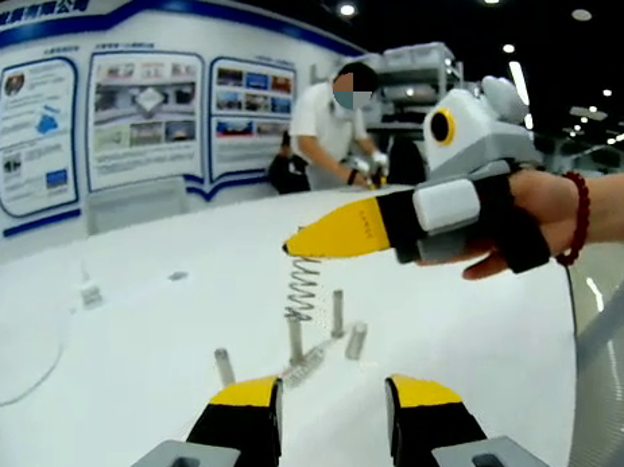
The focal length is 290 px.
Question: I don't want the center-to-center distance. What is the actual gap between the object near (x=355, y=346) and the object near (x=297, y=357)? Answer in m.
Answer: approximately 0.04 metres

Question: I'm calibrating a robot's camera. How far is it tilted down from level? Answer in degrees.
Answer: approximately 16 degrees

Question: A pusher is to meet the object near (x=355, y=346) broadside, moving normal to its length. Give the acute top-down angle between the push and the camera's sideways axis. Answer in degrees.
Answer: approximately 20 degrees

